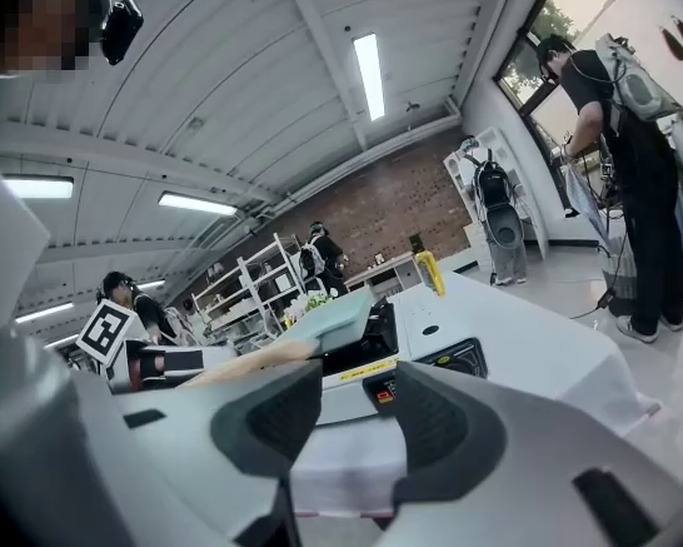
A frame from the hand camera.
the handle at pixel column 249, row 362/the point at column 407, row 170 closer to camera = handle at pixel column 249, row 362
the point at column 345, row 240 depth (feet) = 11.6
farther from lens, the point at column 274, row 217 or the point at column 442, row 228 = point at column 274, row 217
